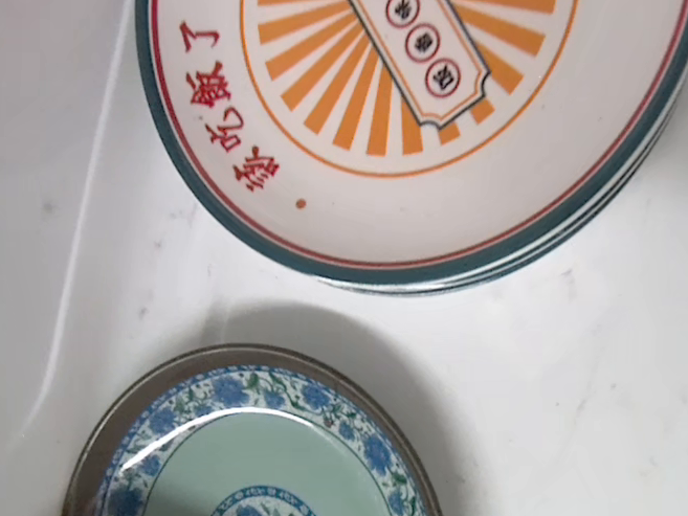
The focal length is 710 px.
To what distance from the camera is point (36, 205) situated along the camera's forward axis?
246 millimetres

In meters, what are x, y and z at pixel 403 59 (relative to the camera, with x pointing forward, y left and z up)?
(0.237, -0.020, 0.057)

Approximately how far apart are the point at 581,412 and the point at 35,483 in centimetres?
19.4

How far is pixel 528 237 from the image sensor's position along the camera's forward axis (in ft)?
0.66

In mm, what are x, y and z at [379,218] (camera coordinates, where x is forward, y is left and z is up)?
(227, -12, 10)

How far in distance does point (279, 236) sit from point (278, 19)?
0.235 ft

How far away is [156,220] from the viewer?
28.3 cm

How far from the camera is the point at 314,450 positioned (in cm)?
24.9

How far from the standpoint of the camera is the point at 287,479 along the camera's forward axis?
25.1cm

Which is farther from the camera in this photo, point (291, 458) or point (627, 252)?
point (291, 458)

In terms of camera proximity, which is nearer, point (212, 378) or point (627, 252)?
point (627, 252)

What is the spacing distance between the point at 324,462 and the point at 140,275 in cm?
9.8

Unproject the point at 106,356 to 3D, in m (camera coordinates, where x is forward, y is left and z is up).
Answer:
(0.276, 0.089, -0.037)

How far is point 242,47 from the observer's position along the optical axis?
0.26 m

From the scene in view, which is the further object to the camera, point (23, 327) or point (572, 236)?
point (23, 327)

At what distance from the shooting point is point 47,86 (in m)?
0.24

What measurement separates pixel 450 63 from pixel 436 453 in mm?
119

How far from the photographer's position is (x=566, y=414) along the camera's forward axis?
22.1 centimetres

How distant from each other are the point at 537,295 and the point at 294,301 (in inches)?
3.46

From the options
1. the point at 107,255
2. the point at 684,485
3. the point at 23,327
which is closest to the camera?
the point at 684,485

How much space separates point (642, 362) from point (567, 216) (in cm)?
5.6

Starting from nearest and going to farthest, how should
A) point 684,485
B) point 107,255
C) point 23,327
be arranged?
point 684,485 < point 23,327 < point 107,255

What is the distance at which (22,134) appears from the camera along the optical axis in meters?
0.24
